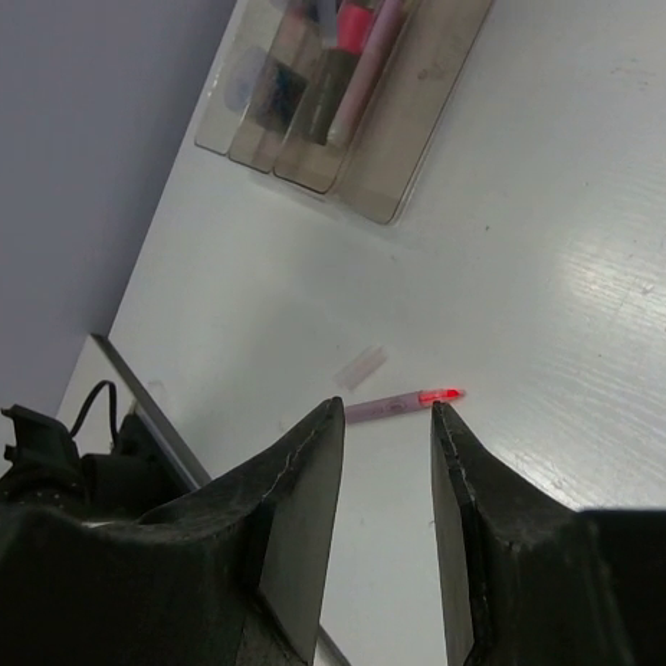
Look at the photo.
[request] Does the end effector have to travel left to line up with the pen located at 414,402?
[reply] No
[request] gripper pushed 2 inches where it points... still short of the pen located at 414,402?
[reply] Yes
